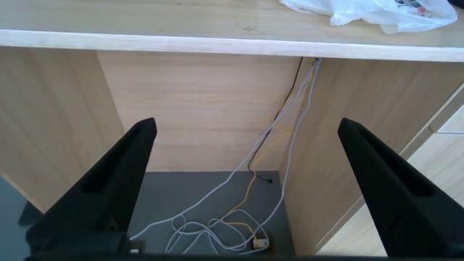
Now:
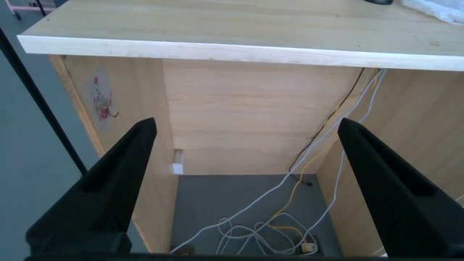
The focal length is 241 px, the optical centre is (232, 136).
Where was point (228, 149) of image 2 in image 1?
[182, 145]
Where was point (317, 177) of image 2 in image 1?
[279, 174]
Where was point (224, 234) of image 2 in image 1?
[176, 230]
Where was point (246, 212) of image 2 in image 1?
[202, 208]
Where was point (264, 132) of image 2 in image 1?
[215, 127]
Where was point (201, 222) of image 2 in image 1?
[155, 217]
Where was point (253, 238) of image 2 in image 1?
[205, 233]
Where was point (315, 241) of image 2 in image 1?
[267, 237]
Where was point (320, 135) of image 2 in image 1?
[272, 130]
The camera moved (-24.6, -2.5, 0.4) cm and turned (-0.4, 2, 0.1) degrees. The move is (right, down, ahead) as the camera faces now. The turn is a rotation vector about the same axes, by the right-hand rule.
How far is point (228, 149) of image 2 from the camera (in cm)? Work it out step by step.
In image 1: (182, 145)
Lens distortion: small
With the camera's turn undone = (182, 145) rotated by (0.4, -2, -0.1) degrees = (173, 143)
Shift in x = 173 - 228 = -55 px
Pixels from centre = 173 - 232 = -59 px
Depth = (focal length * move right - pixels from centre * move ahead) / shift = (241 * (-24.6) - (-59) * 0.4) / (-55) = (-5928.6 - (-23.6)) / (-55) = -5905 / (-55) = 107.4 cm
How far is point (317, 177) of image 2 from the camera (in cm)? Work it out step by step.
In image 1: (279, 174)
Lens distortion: small
With the camera's turn undone = (279, 174) rotated by (0.4, -2, -0.1) degrees = (270, 172)
Shift in x = 270 - 317 = -47 px
Pixels from centre = 270 - 232 = 38 px
Depth = (focal length * move right - pixels from centre * move ahead) / shift = (241 * (-24.6) - 38 * 0.4) / (-47) = (-5928.6 - 15.2) / (-47) = -5943.8 / (-47) = 126.5 cm
